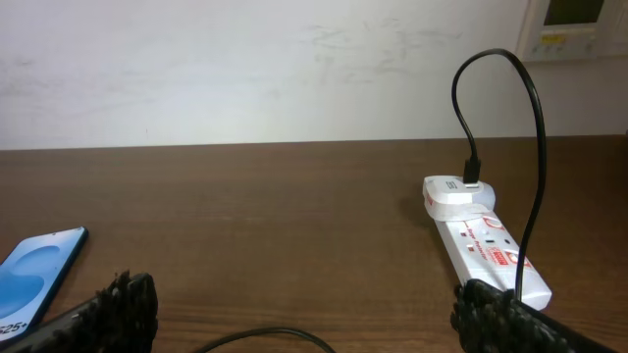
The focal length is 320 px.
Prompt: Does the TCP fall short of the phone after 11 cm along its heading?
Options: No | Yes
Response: Yes

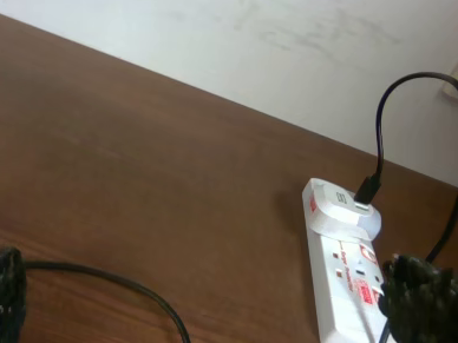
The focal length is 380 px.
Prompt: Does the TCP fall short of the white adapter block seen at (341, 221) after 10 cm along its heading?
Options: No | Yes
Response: Yes

